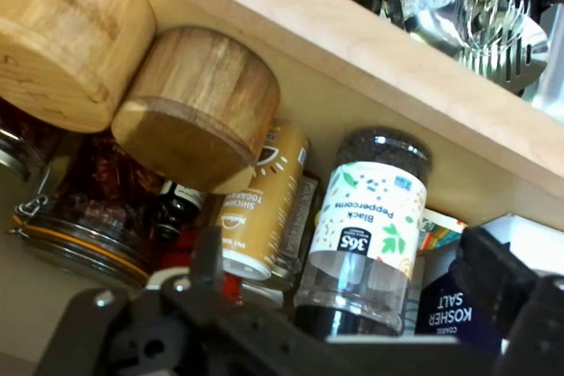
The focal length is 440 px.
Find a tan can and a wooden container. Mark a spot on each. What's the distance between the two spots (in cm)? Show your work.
Tan can: pixel (254, 212), depth: about 29.5 cm
Wooden container: pixel (199, 107), depth: about 24.1 cm
Gap in the image plane: about 6.6 cm
Depth gap = 29.5 - 24.1 = 5.4 cm
Distance = sqrt(gap in the image plane^2 + depth gap^2) = sqrt(6.6^2 + 5.4^2) = 8.5 cm
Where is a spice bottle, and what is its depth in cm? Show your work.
Pixel: (362, 252)
Edge pixels: (317, 226), (417, 244)
Size in pixels = sqrt((417 - 317)^2 + (244 - 226)^2) = 102 px
Physical size: about 6.3 cm
Distance from the camera = focal length * physical size / size in pixels = 440 * 6.3 / 102 = 27.2 cm
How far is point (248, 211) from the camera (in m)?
0.295
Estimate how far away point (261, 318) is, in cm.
9.3
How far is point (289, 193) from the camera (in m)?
0.313
